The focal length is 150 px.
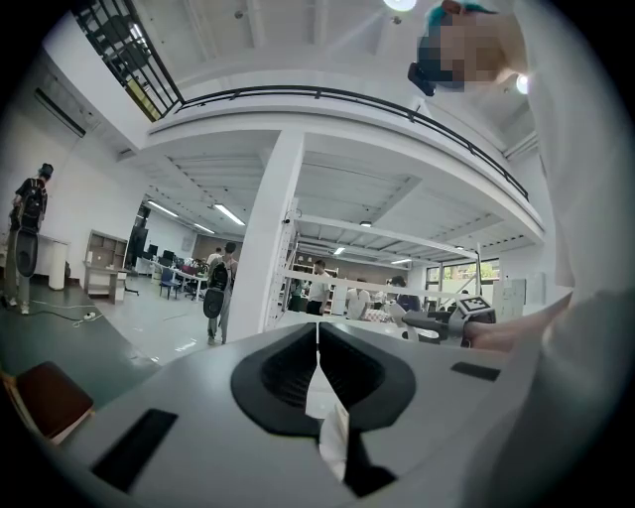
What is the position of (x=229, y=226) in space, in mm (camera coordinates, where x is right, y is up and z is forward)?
(-2582, 746, 4146)

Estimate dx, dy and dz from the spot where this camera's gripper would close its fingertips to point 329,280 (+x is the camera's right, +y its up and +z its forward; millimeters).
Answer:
(94, -147, 905)

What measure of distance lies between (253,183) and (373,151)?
211.1cm

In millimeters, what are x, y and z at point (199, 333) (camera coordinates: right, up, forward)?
(-2112, -1519, 2139)

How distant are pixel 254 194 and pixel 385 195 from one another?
2.516m

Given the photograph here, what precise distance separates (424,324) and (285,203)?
101.2 cm

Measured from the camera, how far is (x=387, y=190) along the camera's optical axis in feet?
6.907

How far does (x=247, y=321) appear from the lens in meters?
0.848

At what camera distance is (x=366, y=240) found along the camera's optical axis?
1395 millimetres

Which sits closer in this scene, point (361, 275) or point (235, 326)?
point (235, 326)

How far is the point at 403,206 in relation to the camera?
2.386 m

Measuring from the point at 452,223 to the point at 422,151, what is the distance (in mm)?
2314

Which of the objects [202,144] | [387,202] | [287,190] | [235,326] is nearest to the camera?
[235,326]

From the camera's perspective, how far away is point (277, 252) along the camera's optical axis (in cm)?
101.3

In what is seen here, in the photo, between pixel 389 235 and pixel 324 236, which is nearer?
pixel 389 235

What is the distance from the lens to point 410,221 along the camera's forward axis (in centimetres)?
285.2

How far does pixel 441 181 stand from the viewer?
4.161 feet

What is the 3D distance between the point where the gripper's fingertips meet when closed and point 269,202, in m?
1.008

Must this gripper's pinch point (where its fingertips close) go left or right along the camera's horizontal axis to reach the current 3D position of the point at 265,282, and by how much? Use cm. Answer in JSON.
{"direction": "left", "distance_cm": 31.7}

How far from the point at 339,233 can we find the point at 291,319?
2.855 ft

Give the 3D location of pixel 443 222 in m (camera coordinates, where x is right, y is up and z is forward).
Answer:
(2.677, 0.600, 2.550)

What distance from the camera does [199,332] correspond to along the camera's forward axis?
2.166 meters

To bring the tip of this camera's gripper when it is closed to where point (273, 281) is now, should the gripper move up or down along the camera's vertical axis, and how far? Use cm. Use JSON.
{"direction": "down", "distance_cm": 15.2}

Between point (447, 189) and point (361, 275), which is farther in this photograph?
point (361, 275)

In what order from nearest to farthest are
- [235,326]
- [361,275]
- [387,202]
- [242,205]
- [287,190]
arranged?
[235,326] < [287,190] < [387,202] < [242,205] < [361,275]

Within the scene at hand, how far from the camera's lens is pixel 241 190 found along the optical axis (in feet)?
9.004

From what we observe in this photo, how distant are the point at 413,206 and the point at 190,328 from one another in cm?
467.3
